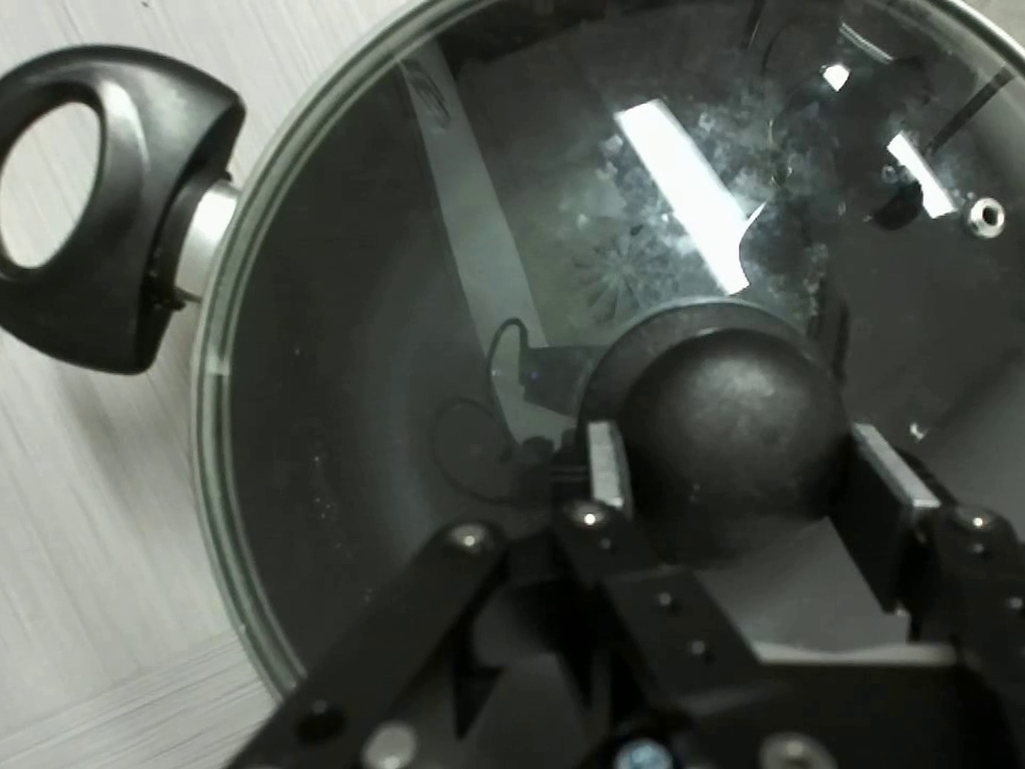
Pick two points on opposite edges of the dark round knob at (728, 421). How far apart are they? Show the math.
Actual size ≈ 4.5 cm
Edge pixels: (702, 333), (765, 545)
Size in pixels = √((765 - 702)² + (545 - 333)²) = 221 px
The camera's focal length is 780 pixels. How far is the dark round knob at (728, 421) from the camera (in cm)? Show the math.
Depth = focal length × actual size / size in pixels = 780 × 4.5 / 221 = 15.9 cm
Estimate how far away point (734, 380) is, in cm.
15.7
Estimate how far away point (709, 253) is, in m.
0.219
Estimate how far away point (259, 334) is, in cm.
21.7
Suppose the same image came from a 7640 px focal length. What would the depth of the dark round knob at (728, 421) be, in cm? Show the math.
Depth = focal length × actual size / size in pixels = 7640 × 4.5 / 221 = 155.6 cm
